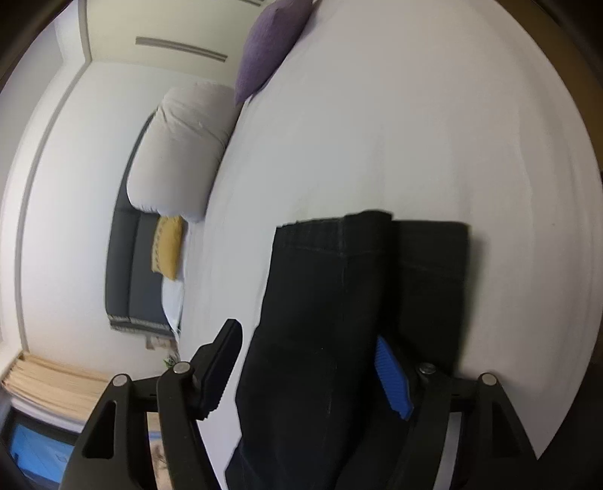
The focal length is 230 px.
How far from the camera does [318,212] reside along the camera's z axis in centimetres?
21.0

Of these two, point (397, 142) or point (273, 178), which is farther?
point (273, 178)

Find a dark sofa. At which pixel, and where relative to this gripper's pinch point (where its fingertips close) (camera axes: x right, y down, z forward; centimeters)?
(128, 271), offset (-159.5, 5.8, 156.1)

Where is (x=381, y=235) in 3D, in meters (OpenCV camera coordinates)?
(0.040, -0.013, 0.112)

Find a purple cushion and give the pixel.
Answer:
[267,40]

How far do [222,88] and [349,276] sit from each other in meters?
1.137

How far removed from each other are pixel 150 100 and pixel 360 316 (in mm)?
2741

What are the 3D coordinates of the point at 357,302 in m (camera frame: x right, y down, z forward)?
(0.029, 0.021, 0.118)

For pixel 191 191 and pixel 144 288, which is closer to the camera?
pixel 191 191

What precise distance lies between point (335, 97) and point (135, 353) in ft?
9.040

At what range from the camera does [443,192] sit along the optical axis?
109 millimetres

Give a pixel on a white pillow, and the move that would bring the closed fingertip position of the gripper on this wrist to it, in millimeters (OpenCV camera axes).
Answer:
(180, 147), offset (-513, -517, 664)

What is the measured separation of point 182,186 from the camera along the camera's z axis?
0.855m

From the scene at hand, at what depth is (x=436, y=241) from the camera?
9.7 cm

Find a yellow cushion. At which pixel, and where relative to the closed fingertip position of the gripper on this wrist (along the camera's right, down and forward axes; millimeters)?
(168, 247), offset (-925, -132, 1285)

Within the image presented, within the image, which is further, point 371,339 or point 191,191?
point 191,191

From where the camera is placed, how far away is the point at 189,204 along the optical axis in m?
0.907

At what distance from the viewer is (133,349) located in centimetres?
187.6

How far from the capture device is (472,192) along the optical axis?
0.093m

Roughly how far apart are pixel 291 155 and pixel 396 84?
17.1 centimetres

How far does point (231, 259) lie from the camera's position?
1.366ft
